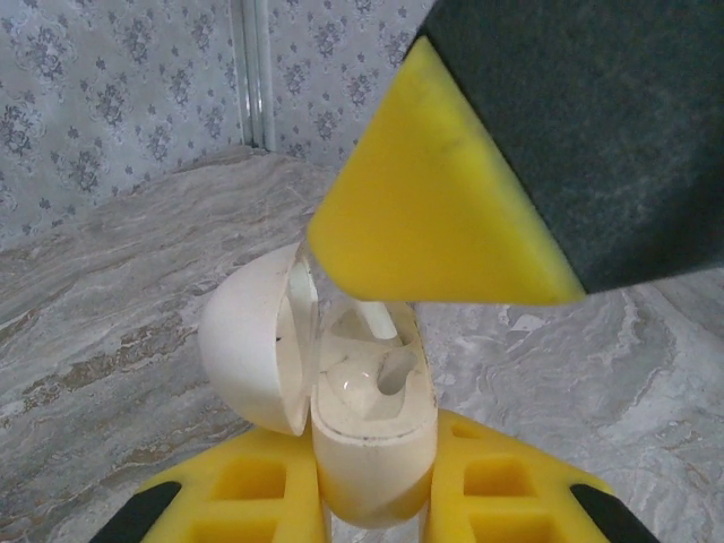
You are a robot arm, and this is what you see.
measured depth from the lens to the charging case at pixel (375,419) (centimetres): 6.8
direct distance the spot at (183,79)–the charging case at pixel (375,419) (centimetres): 68.5
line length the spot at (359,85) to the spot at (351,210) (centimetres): 67.7
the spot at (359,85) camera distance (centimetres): 68.0
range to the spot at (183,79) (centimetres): 62.7
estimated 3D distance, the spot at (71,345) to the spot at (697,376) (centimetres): 50.6
